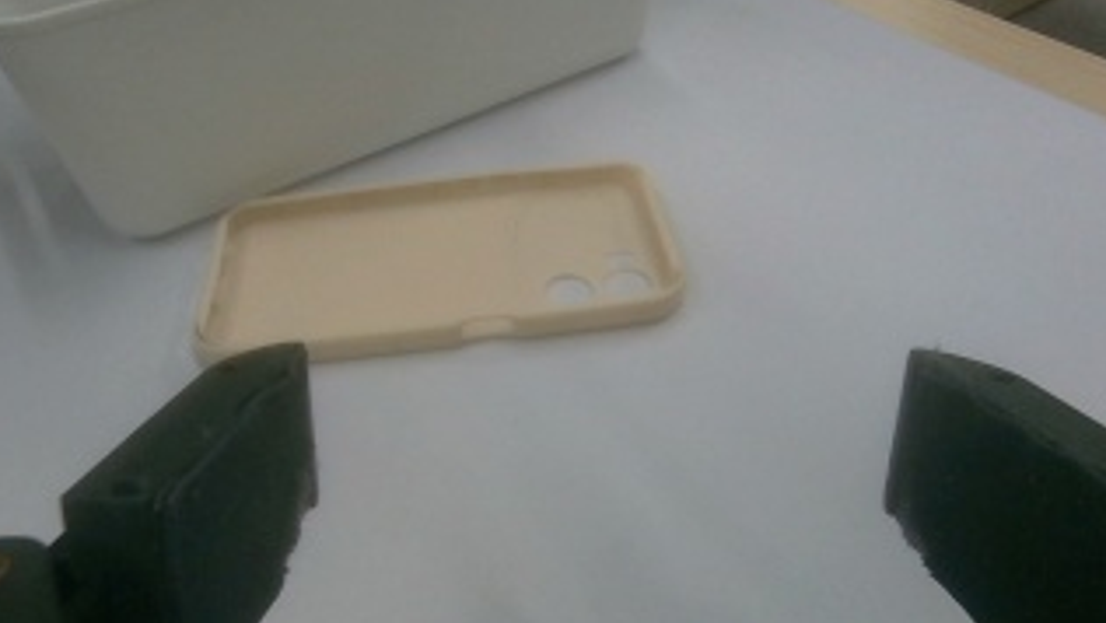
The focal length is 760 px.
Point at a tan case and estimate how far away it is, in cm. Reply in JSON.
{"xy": [439, 264], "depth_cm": 28.3}
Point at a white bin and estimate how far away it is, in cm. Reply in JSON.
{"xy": [225, 71], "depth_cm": 26.9}
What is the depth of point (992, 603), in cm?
8.1
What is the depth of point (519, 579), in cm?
20.2
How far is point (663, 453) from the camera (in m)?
0.226
